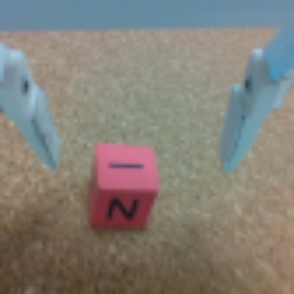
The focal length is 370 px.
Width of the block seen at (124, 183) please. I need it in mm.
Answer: 36 millimeters
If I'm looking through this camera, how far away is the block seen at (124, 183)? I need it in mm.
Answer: 199 millimeters
